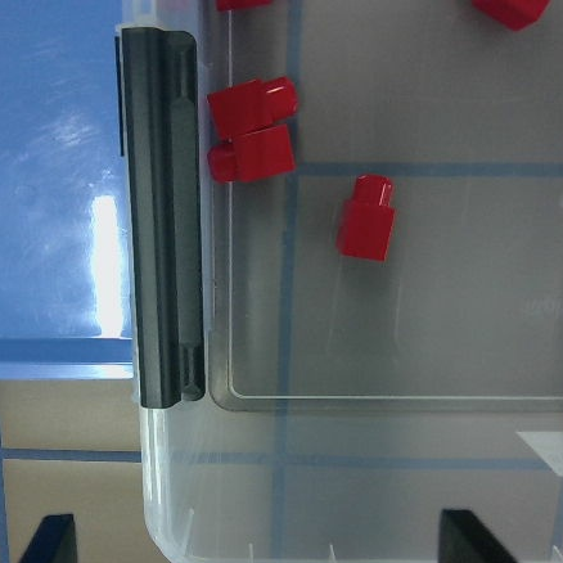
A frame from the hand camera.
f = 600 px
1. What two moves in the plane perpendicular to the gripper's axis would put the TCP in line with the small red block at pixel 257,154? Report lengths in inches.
It's 0.8in right and 5.3in up.
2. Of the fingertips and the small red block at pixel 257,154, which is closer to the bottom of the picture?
The fingertips are closer to the bottom edge than the small red block at pixel 257,154.
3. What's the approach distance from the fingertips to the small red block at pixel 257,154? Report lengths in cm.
The small red block at pixel 257,154: 25.8cm.
